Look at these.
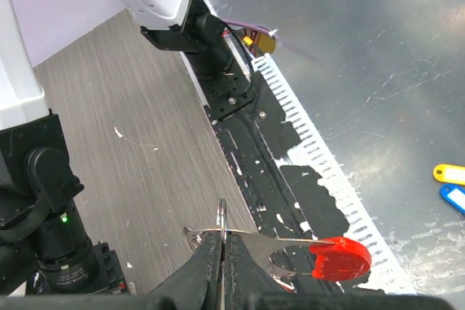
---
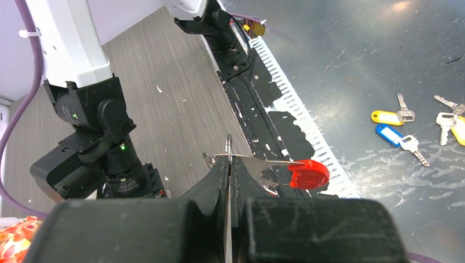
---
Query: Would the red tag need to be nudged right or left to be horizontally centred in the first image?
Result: left
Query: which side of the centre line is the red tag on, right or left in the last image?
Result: right
